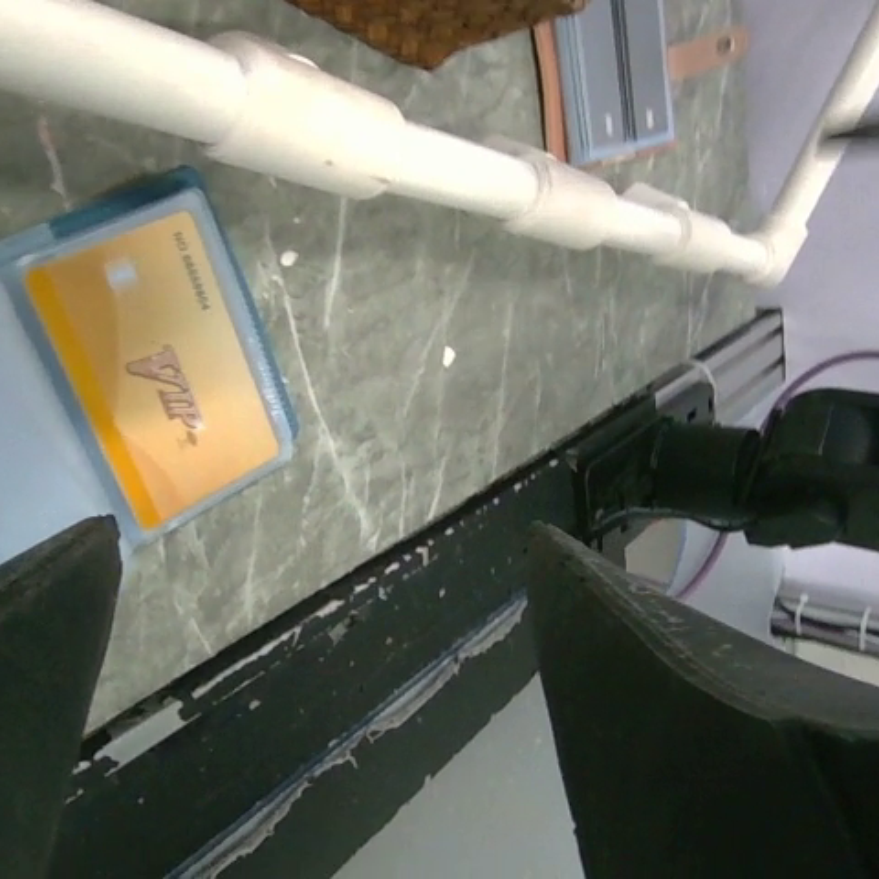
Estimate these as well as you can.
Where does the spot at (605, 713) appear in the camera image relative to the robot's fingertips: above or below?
The spot at (605, 713) appears below the robot's fingertips in the camera image.
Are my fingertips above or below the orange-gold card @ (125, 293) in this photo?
The fingertips appear below the orange-gold card @ (125, 293) in the photo.
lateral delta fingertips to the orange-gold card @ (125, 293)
6.2 cm left, approximately.
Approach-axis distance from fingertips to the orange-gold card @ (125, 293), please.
The orange-gold card @ (125, 293): 9.9 cm.
